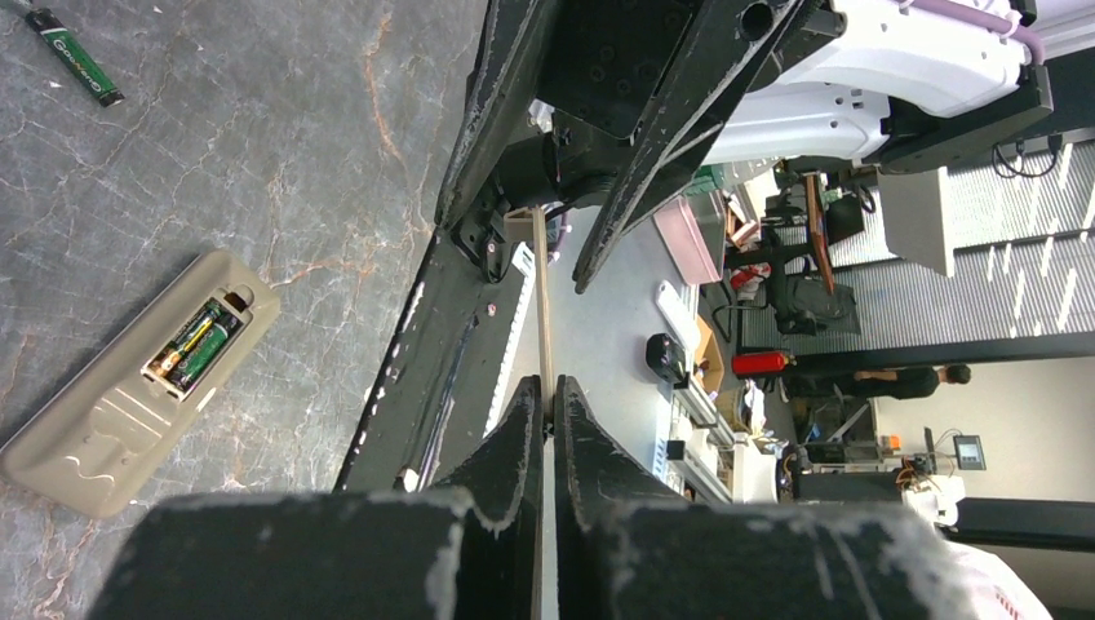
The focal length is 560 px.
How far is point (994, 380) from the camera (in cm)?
378.8
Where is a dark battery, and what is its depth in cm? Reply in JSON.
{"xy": [191, 367], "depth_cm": 26.6}
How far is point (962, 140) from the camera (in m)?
0.399
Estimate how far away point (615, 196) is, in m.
0.145
